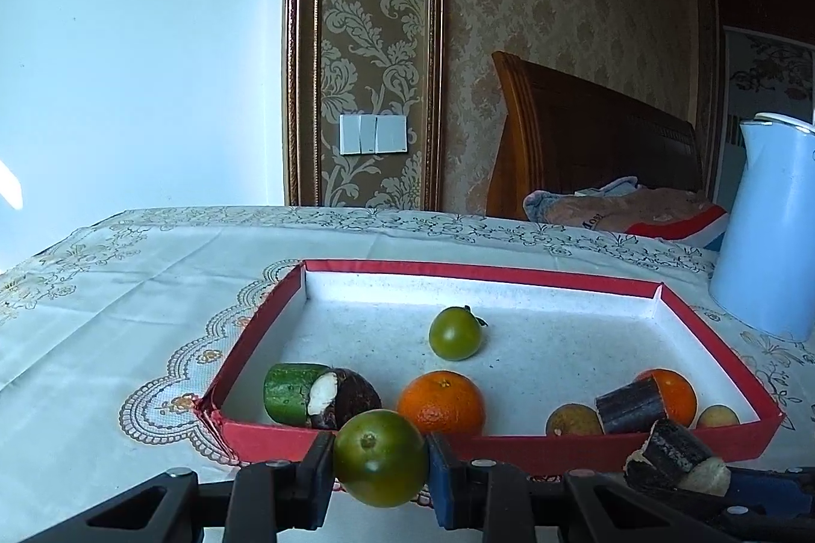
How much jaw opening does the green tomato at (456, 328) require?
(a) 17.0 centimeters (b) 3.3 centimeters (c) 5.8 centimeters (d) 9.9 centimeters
b
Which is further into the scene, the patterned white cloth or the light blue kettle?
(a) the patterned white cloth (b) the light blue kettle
b
